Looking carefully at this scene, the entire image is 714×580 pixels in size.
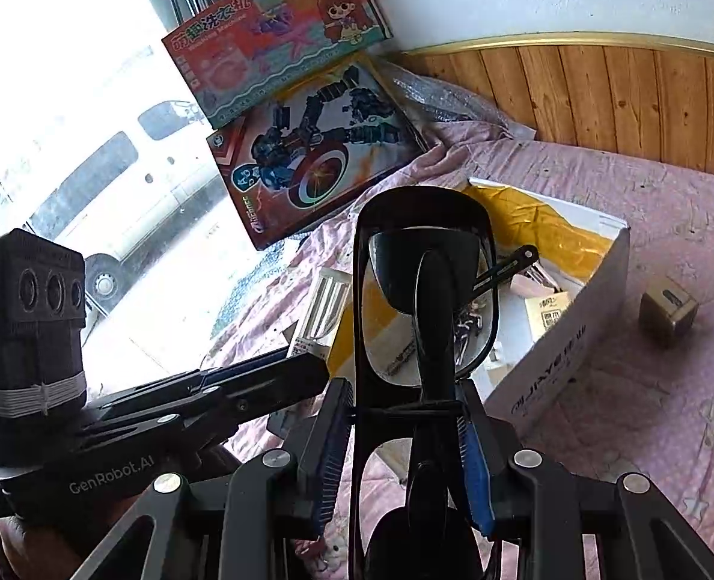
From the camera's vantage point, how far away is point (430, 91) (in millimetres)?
733

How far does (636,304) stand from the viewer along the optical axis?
336mm

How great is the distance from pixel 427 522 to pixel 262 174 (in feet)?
2.65

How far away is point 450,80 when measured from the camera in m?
0.74

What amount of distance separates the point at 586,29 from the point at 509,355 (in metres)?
0.56

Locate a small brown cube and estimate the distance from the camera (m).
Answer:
(669, 309), 0.267 m

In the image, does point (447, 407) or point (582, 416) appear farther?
point (582, 416)

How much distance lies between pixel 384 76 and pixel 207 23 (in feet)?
1.48

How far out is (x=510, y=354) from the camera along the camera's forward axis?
0.38 m

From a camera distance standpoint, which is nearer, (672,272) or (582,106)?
(672,272)

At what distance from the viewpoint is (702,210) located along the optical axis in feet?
1.16

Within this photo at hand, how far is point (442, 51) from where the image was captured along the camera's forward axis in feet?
2.26

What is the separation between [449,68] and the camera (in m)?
0.71

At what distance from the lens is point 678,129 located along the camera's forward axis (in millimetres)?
392

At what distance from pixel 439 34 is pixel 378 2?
0.19 m

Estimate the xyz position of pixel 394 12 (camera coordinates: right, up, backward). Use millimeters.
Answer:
(67, 666, -696)

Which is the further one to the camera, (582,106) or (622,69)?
(582,106)

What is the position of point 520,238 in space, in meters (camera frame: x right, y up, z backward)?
(0.208, 0.066, -0.435)
